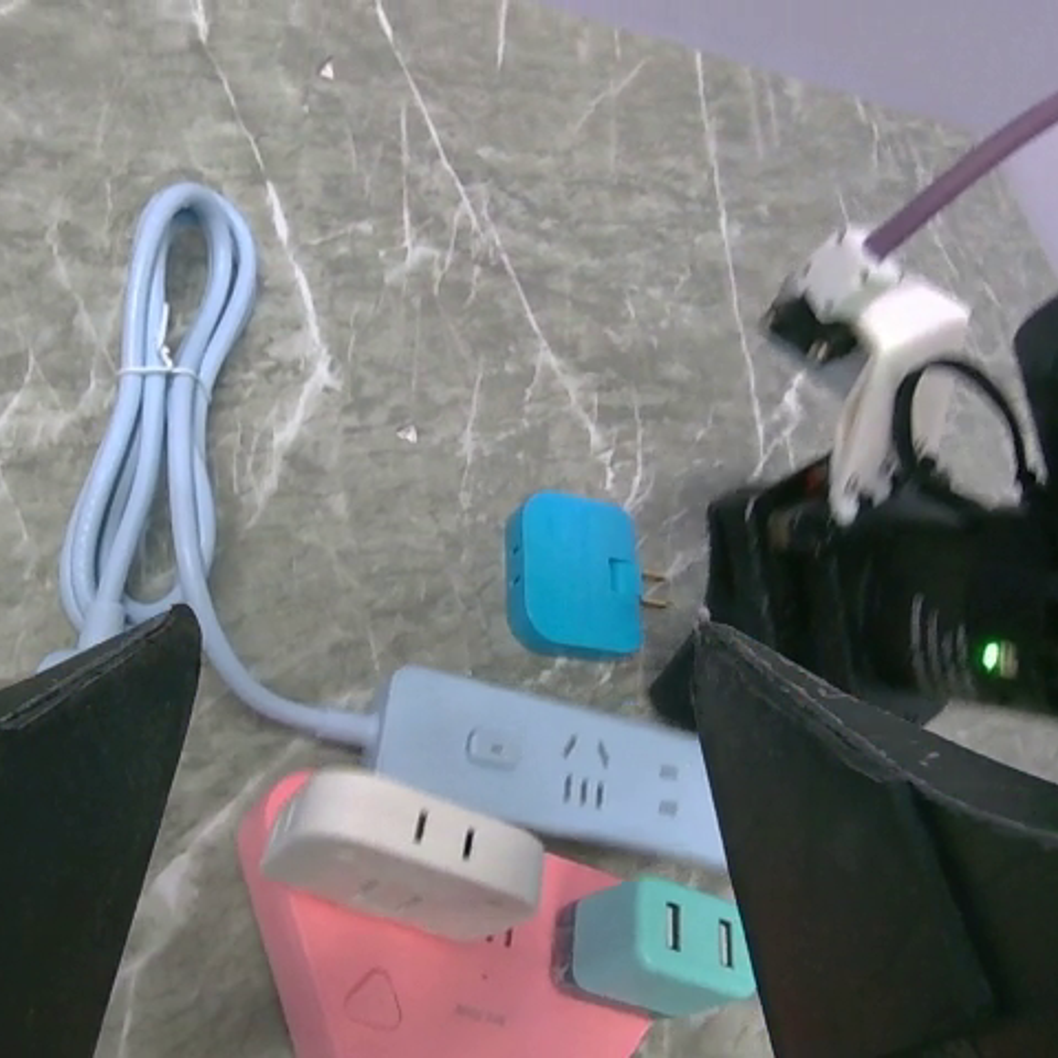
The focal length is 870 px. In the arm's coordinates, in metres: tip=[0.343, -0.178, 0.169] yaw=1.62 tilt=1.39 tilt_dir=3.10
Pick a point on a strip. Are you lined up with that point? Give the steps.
Strip: pixel (558, 763)
Going straight down, the gripper lands at: (248, 794)
Error right in the image ≈ 0.091 m
Error up in the image ≈ 0.012 m
Image right, in the arm's axes = (cos(yaw), sin(yaw)) = (cos(1.62), sin(1.62)) = (-0.049, 0.999)
Image up, in the arm's axes = (-sin(yaw), cos(yaw)) = (-0.999, -0.049)
Move = error right × image right + error up × image up = 0.091 × (-0.049, 0.999) + 0.012 × (-0.999, -0.049) = (-0.016, 0.090) m
New position = tip + move = (0.343, -0.178) + (-0.016, 0.090) = (0.327, -0.088) m
Distance to move = √((-0.016)² + 0.090²) = 0.091 m
Lined up (within 0.02 m)? 0.091 ≥ 0.02, so no
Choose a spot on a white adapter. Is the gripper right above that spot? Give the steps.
White adapter: pixel (406, 854)
Going straight down, the gripper lands at: (248, 794)
Error right in the image ≈ 0.024 m
Error up in the image ≈ -0.025 m
Image right, in the arm's axes = (cos(yaw), sin(yaw)) = (cos(1.62), sin(1.62)) = (-0.049, 0.999)
Image up, in the arm's axes = (-sin(yaw), cos(yaw)) = (-0.999, -0.049)
Move = error right × image right + error up × image up = 0.024 × (-0.049, 0.999) + (-0.025) × (-0.999, -0.049) = (0.024, 0.025) m
New position = tip + move = (0.343, -0.178) + (0.024, 0.025) = (0.367, -0.153) m
Distance to move = √(0.024² + 0.025²) = 0.035 m
Lined up (within 0.02 m)? 0.035 ≥ 0.02, so no
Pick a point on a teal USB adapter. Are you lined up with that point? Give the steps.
Teal USB adapter: pixel (666, 944)
Going straight down, the gripper lands at: (248, 794)
Error right in the image ≈ 0.100 m
Error up in the image ≈ -0.043 m
Image right, in the arm's axes = (cos(yaw), sin(yaw)) = (cos(1.62), sin(1.62)) = (-0.049, 0.999)
Image up, in the arm's axes = (-sin(yaw), cos(yaw)) = (-0.999, -0.049)
Move = error right × image right + error up × image up = 0.100 × (-0.049, 0.999) + (-0.043) × (-0.999, -0.049) = (0.038, 0.102) m
New position = tip + move = (0.343, -0.178) + (0.038, 0.102) = (0.381, -0.076) m
Distance to move = √(0.038² + 0.102²) = 0.109 m
Lined up (within 0.02 m)? 0.109 ≥ 0.02, so no
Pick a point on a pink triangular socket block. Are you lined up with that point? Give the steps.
Pink triangular socket block: pixel (417, 992)
Going straight down, the gripper lands at: (248, 794)
Error right in the image ≈ 0.045 m
Error up in the image ≈ -0.055 m
Image right, in the arm's axes = (cos(yaw), sin(yaw)) = (cos(1.62), sin(1.62)) = (-0.049, 0.999)
Image up, in the arm's axes = (-sin(yaw), cos(yaw)) = (-0.999, -0.049)
Move = error right × image right + error up × image up = 0.045 × (-0.049, 0.999) + (-0.055) × (-0.999, -0.049) = (0.053, 0.048) m
New position = tip + move = (0.343, -0.178) + (0.053, 0.048) = (0.396, -0.130) m
Distance to move = √(0.053² + 0.048²) = 0.072 m
Lined up (within 0.02 m)? 0.072 ≥ 0.02, so no
